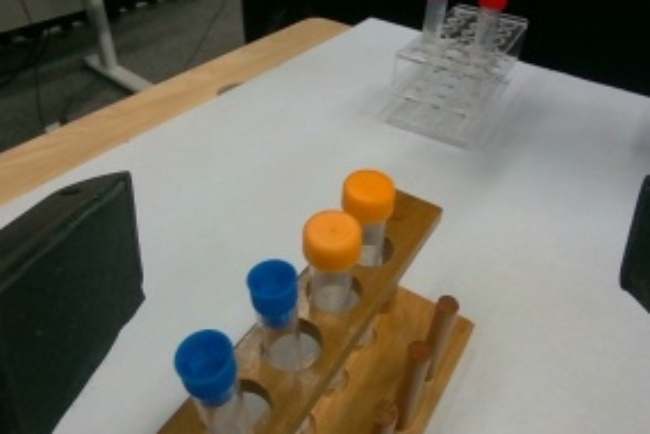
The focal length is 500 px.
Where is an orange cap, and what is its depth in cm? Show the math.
Pixel: (332, 228)
Edge pixels: (331, 210), (331, 271)
Apparent span = 271 - 210 = 61 px
True span: about 2.2 cm
Depth = focal length * true span / apparent span = 500 * 2.2 / 61 = 18.0 cm
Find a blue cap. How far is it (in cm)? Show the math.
Pixel: (205, 362)
Edge pixels: (204, 330), (204, 401)
Apparent span = 401 - 330 = 71 px
True span: about 1.9 cm
Depth = focal length * true span / apparent span = 500 * 1.9 / 71 = 13.4 cm
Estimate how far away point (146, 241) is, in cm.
33.6
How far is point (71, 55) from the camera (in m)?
1.946
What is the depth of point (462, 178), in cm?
41.0
